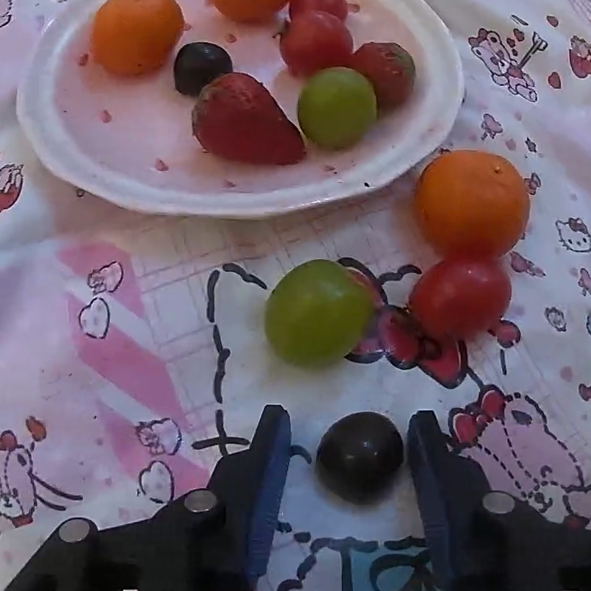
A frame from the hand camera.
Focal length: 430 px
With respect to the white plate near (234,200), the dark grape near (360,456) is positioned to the right in the frame.
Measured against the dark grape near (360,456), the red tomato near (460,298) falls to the right in the image.
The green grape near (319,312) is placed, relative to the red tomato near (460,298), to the left in this shot.
